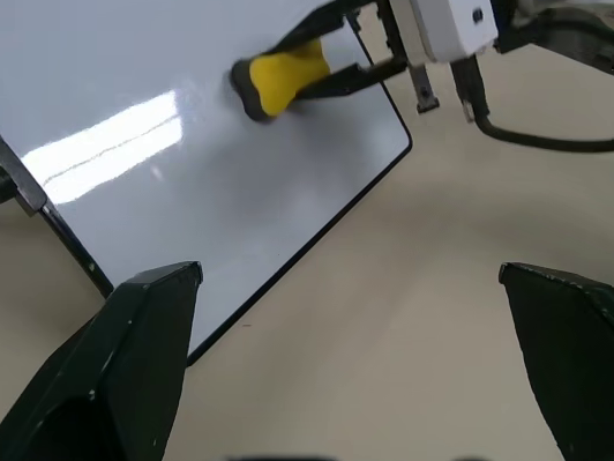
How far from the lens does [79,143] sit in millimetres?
205

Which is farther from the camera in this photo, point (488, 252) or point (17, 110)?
point (488, 252)

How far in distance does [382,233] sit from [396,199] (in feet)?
0.128

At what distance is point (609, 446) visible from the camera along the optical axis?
66mm

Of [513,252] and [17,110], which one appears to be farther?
[513,252]

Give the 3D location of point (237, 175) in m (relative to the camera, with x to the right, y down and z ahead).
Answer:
(-0.039, -0.031, 0.258)

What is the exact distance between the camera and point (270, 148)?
10.90 inches

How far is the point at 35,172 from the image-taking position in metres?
0.191

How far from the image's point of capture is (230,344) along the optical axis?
229mm

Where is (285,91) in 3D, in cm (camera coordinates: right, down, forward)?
(-1.3, -8.3, 27.5)

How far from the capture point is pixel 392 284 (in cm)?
27.3

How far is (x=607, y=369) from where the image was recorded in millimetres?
67

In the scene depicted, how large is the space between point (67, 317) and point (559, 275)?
0.719 ft

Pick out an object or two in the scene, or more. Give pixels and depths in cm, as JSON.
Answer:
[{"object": "glossy whiteboard", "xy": [120, 145], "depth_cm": 21.8}, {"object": "eraser", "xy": [276, 79], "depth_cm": 27.1}]

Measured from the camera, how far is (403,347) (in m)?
0.244

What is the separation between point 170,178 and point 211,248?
4.1 cm

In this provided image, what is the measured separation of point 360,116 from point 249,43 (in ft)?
0.322

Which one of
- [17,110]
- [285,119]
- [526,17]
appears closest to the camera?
[17,110]
